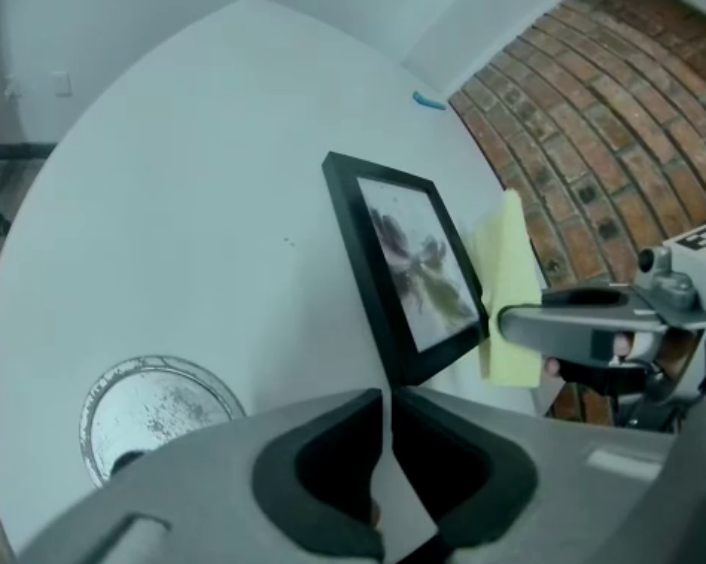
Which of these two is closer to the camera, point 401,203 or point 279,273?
point 279,273

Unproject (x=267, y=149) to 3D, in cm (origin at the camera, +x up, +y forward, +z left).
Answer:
(8.3, 13.0, 5.6)

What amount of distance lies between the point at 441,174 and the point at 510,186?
29.1 centimetres

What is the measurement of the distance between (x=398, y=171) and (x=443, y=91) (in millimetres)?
662

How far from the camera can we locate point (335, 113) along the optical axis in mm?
185

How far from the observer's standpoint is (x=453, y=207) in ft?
0.750

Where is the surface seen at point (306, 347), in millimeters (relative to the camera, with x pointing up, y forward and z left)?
(-29, 99, 21)

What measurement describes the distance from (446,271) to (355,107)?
0.660ft

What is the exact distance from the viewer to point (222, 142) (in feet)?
0.377

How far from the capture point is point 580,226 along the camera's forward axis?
0.922 ft

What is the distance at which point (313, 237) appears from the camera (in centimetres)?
12.3

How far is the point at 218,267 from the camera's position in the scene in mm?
93

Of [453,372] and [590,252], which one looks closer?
[453,372]

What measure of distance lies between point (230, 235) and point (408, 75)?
2.157 feet

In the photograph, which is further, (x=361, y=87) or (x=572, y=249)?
(x=572, y=249)

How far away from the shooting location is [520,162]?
0.379 metres

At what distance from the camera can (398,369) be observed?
0.346ft
